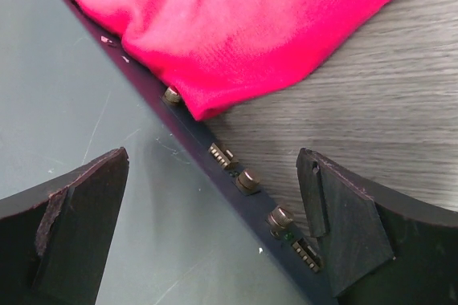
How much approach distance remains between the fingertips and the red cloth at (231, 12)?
7.3 cm
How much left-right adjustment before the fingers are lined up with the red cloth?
1.0 cm to the right
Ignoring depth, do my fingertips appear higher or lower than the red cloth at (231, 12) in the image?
lower
